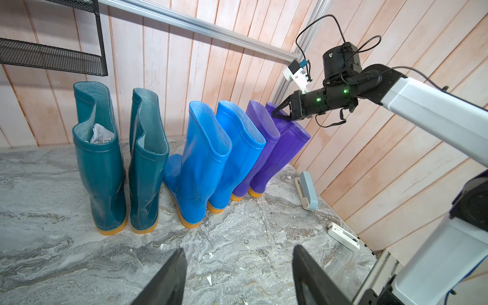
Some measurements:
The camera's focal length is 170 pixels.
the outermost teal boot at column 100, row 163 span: 11.3 inches
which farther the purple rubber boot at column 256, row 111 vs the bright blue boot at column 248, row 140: The purple rubber boot
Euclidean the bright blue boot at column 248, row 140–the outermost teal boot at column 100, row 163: 9.5 inches
